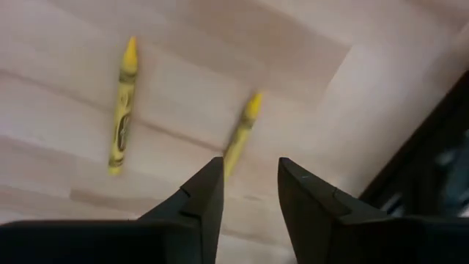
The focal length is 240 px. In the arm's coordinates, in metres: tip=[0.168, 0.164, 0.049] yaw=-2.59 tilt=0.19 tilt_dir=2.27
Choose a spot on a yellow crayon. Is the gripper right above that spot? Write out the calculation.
Yellow crayon: pixel (127, 74)
Spot straight below the gripper: (247, 118)
Error right in the picture ≈ -0.068 m
Error up in the picture ≈ 0.030 m
Picture right, in the arm's axes = (cos(yaw), sin(yaw)) = (cos(-2.59), sin(-2.59)) = (-0.852, -0.524)
Picture up, in the arm's axes = (-sin(yaw), cos(yaw)) = (0.524, -0.852)
Move = error right × picture right + error up × picture up = -0.068 × (-0.852, -0.524) + 0.030 × (0.524, -0.852) = (0.074, 0.010) m
Goal = tip + move = (0.168, 0.164) + (0.074, 0.010) = (0.242, 0.174) m
Length of the move = √(0.074² + 0.010²) = 0.075 m
Lined up (within 0.02 m)? 0.075 ≥ 0.02, so no
